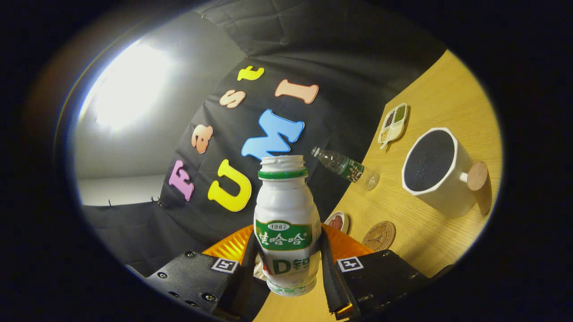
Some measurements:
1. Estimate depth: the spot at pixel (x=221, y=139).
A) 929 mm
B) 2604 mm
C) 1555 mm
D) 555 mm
A
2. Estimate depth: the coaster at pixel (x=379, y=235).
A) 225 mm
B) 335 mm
A
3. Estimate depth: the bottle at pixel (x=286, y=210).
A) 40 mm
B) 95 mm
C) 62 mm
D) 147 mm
B
